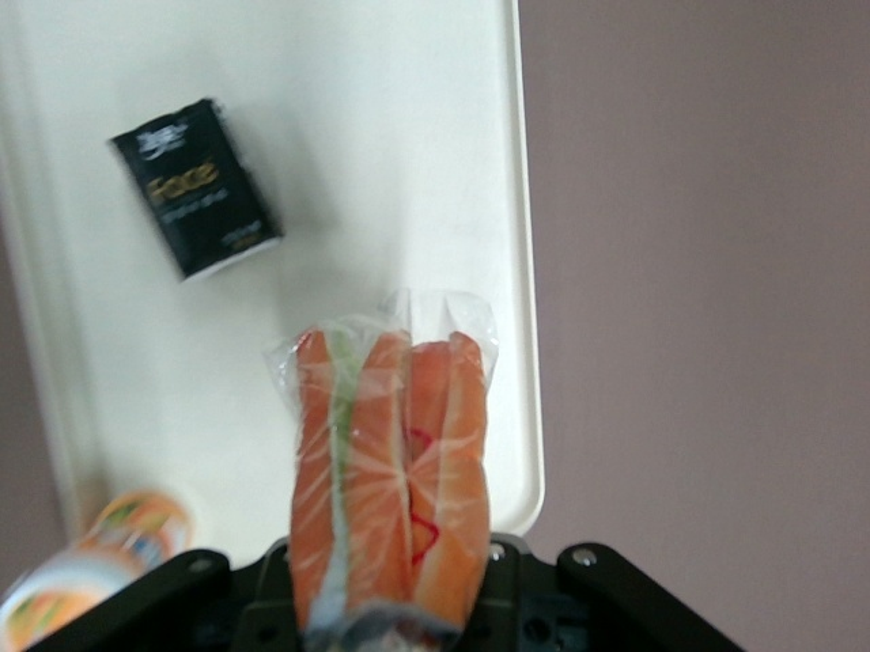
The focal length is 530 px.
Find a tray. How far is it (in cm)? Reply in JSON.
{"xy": [375, 112], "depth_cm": 28.4}
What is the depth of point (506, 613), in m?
0.083
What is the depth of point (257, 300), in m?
0.289
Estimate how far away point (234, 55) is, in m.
0.270
